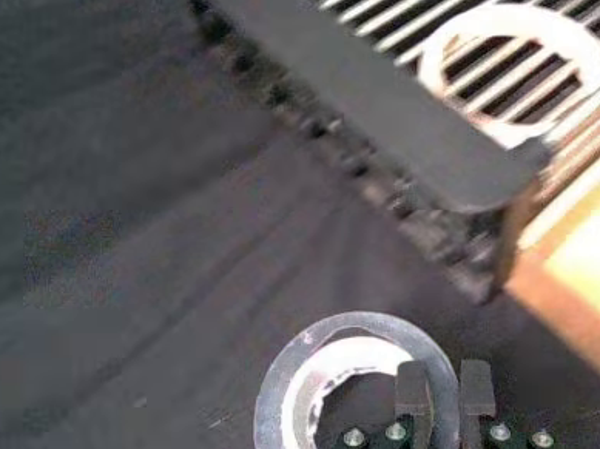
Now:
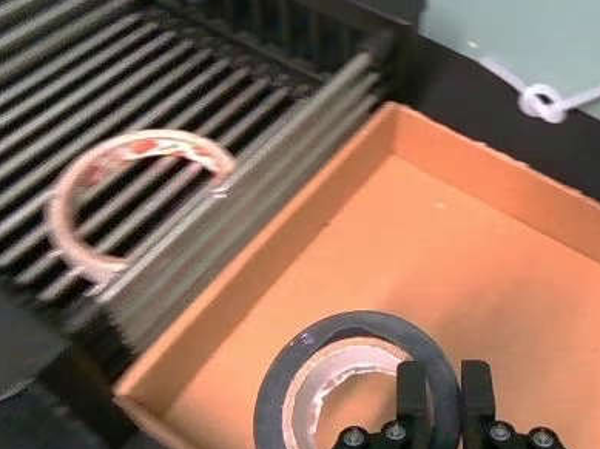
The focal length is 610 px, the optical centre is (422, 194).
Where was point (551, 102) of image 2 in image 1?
out of view
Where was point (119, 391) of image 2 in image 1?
[523, 240]
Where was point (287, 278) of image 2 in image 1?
out of view
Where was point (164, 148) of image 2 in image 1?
[521, 25]
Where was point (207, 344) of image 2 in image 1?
[576, 220]
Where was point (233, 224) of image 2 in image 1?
out of view
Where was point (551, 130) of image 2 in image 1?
out of view
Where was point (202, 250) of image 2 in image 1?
out of view
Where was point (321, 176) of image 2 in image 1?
out of view
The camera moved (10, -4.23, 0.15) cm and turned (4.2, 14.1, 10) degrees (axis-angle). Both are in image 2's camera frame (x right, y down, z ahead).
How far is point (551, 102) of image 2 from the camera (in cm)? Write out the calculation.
Match in image 1: out of view, so can't triangulate
Estimated depth ≈ 40.8 cm
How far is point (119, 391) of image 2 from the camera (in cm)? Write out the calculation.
Match in image 1: (523, 240)
Lens distortion: small
Without the rotation = (523, 240) rotated by (-4.2, -14.1, -10) degrees = (383, 279)
Parallax in x = 383 − 119 = 264 px
Pixels from centre = 383 − 422 = -39 px
Depth = (focal length × move right − pixels from centre × move ahead) / parallax = (610 × 10 − (-39) × 0.15) / 264 = (6100 − (-5.85)) / 264 = 6105.85 / 264 = 23.1 cm
